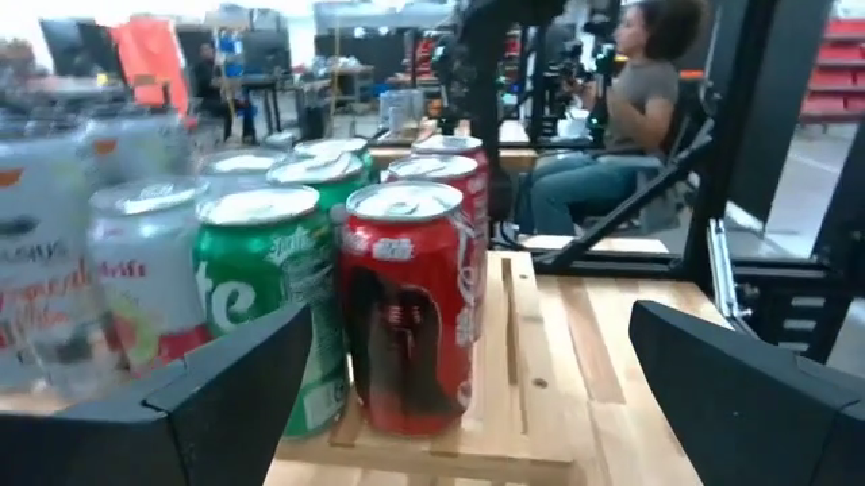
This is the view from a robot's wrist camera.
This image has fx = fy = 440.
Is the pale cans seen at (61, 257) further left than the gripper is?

yes

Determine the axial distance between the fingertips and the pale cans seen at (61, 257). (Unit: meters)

That'd be 0.11 meters.

